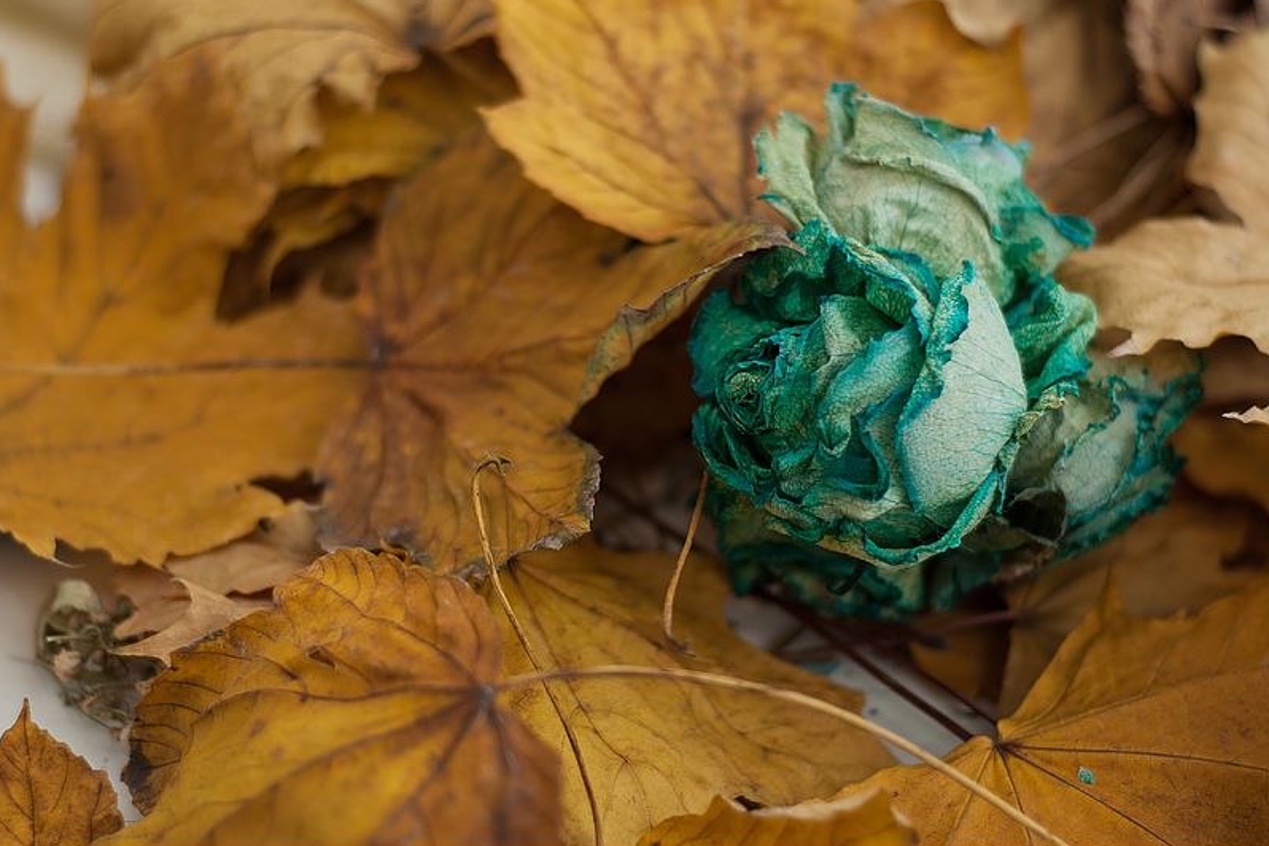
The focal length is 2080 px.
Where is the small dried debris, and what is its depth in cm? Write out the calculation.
Location: (91, 654)
Endpoints: (61, 581), (121, 727)
Size in pixels = √((121 − 61)² + (727 − 581)²) = 158 px
Real size ≈ 2.2 cm
Depth = focal length × real size / size in pixels = 2080 × 2.2 / 158 = 29.0 cm
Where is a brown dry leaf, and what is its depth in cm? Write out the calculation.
Location: (490, 360)
Endpoints: (376, 547), (576, 213)
Size in pixels = √((576 − 376)² + (547 − 213)²) = 389 px
Real size ≈ 5.6 cm
Depth = focal length × real size / size in pixels = 2080 × 5.6 / 389 = 29.9 cm
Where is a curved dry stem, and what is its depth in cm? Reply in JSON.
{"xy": [803, 703], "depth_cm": 26.1}
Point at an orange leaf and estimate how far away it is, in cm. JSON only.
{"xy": [31, 797], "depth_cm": 26.0}
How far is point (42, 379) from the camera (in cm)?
30.4
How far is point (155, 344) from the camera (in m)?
0.307
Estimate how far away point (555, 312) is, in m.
0.296
